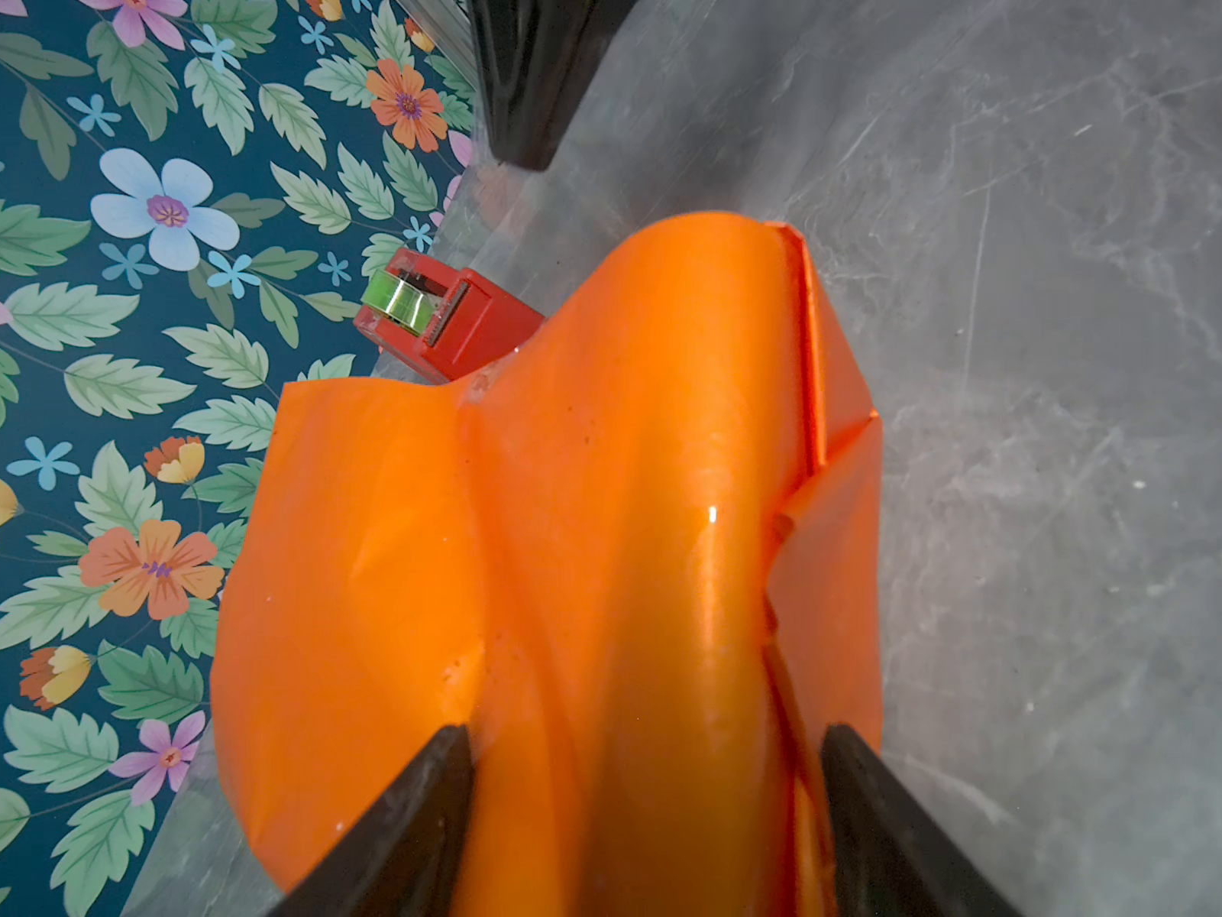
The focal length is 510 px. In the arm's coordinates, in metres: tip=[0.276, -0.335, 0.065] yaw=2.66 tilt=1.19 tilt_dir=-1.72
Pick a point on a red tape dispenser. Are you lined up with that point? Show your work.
Red tape dispenser: at (447, 325)
Going straight down, the gripper lands at: (645, 760)
Error right in the image ≈ -0.102 m
Error up in the image ≈ 0.169 m
Image right, in the arm's axes = (cos(yaw), sin(yaw)) = (cos(2.66), sin(2.66)) = (-0.886, 0.463)
Image up, in the arm's axes = (-sin(yaw), cos(yaw)) = (-0.463, -0.886)
Move = error right × image right + error up × image up = -0.102 × (-0.886, 0.463) + 0.169 × (-0.463, -0.886) = (0.012, -0.197) m
Goal = tip + move = (0.276, -0.335) + (0.012, -0.197) = (0.288, -0.532) m
Distance to move = √(0.012² + (-0.197)²) = 0.197 m
Lined up (within 0.02 m)? 0.197 ≥ 0.02, so no
